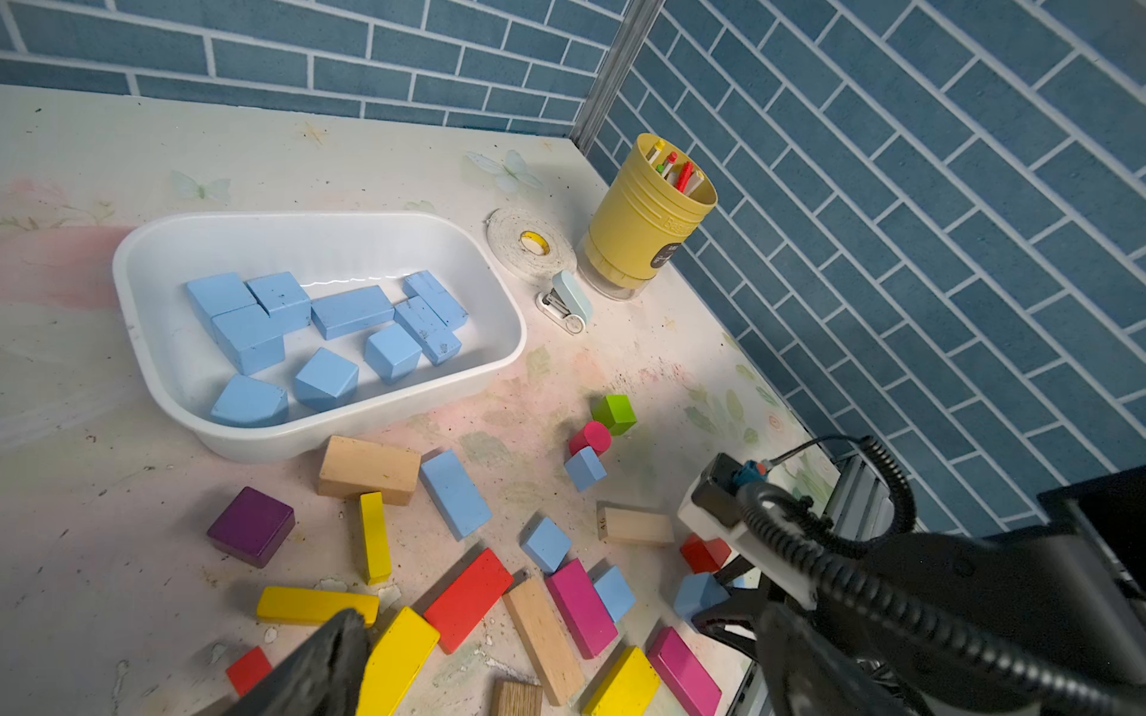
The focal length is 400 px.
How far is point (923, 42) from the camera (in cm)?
46.9
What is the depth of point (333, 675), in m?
0.081
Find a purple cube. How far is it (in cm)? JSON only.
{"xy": [252, 525], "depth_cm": 22.5}
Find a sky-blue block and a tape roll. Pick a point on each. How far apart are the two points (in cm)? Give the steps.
Sky-blue block: at (451, 488), depth ≈ 30.2 cm
Tape roll: at (531, 247), depth ≈ 51.9 cm
Gap across the image ≈ 24.2 cm
Depth gap = 51.9 − 30.2 = 21.7 cm
Total distance = √(gap across the image² + depth gap²) = √(24.2² + 21.7²) = 32.5 cm
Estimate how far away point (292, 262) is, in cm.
31.5
